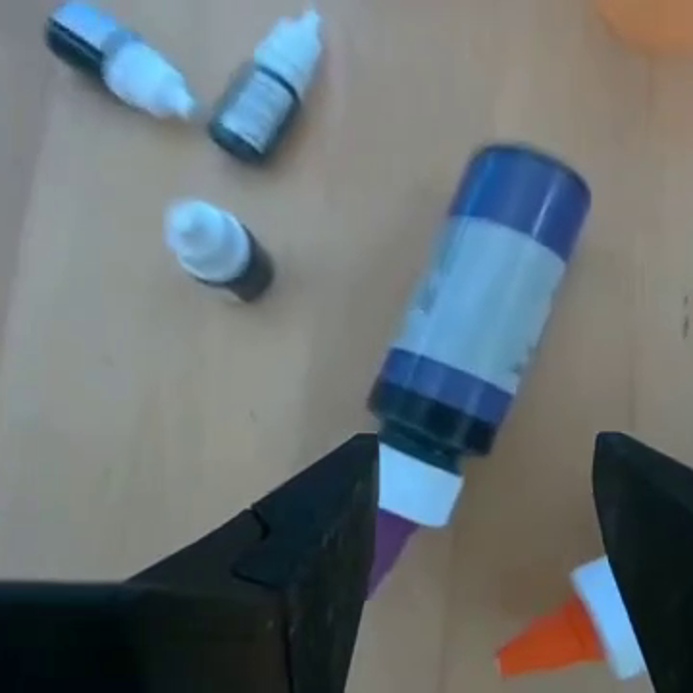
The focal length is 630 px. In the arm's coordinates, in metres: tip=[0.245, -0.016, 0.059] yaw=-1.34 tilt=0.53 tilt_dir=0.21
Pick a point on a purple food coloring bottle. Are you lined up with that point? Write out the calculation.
Purple food coloring bottle: pixel (486, 308)
Going straight down, the gripper lands at: (456, 464)
Offset right in the image ~ 0.007 m
Offset up in the image ~ 0.036 m
Image right, in the arm's axes = (cos(yaw), sin(yaw)) = (cos(-1.34), sin(-1.34)) = (0.229, -0.973)
Image up, in the arm's axes = (-sin(yaw), cos(yaw)) = (0.973, 0.229)
Move = offset right * image right + offset up * image up = 0.007 * (0.229, -0.973) + 0.036 * (0.973, 0.229) = (0.037, 0.001) m
Goal = tip + move = (0.245, -0.016) + (0.037, 0.001) = (0.282, -0.015) m
Length of the move = sqrt(0.037**2 + 0.001**2) = 0.037 m
Lined up (within 0.02 m)? 0.037 >= 0.02, so no
